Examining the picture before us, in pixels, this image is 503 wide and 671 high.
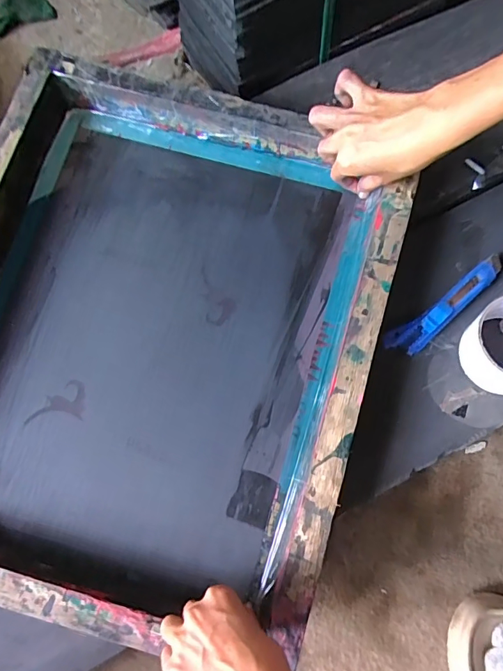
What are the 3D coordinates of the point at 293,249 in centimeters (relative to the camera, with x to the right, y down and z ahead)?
(4.2, -8.5, 44.9)

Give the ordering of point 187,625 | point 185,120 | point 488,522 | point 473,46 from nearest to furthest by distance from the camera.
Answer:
point 187,625 → point 488,522 → point 185,120 → point 473,46

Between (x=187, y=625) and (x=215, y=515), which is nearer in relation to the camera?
(x=187, y=625)

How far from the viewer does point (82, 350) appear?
0.433 m

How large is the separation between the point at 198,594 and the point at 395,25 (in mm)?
635

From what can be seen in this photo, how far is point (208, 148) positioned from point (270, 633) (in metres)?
0.469

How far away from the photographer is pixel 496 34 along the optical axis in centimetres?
53.3

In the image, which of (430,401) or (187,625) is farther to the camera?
(430,401)

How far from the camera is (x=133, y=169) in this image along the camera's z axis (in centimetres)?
48.1

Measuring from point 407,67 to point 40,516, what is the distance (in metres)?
0.607

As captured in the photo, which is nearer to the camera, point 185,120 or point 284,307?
point 284,307

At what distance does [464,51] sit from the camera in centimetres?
52.7

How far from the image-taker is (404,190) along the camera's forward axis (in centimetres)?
42.1

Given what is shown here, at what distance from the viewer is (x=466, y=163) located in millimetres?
465

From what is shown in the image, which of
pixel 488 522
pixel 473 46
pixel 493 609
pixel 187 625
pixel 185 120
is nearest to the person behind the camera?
pixel 187 625

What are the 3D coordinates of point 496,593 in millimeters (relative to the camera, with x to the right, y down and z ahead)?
(239, 252, 392)

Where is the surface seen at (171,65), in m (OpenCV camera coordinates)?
(-0.102, -0.344, 0.604)

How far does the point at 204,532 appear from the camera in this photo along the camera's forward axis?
38.0 cm

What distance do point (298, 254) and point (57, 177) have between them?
0.266 m

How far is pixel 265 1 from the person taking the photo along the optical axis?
0.448 m

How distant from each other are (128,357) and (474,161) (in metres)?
0.409

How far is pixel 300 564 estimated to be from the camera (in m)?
0.338

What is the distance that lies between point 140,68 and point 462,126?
44.9 centimetres
